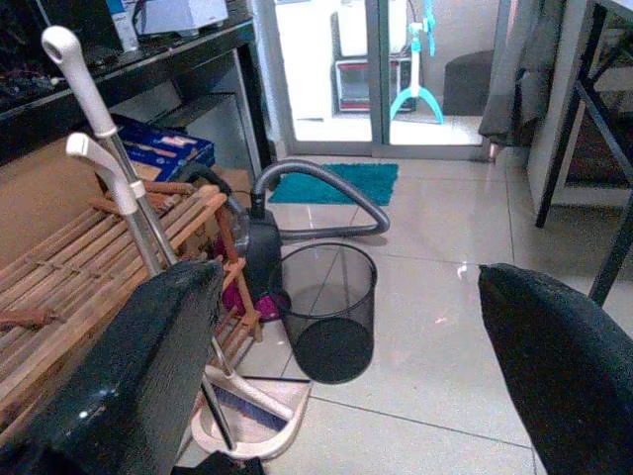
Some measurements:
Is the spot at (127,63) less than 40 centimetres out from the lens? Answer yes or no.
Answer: no
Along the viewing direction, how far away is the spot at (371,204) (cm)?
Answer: ~116.0 centimetres
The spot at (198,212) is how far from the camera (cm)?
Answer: ~81.0 centimetres
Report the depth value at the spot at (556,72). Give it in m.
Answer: ~1.230 metres
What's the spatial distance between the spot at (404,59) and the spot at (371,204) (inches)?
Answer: ~31.1 inches
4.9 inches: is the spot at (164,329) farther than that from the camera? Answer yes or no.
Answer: no
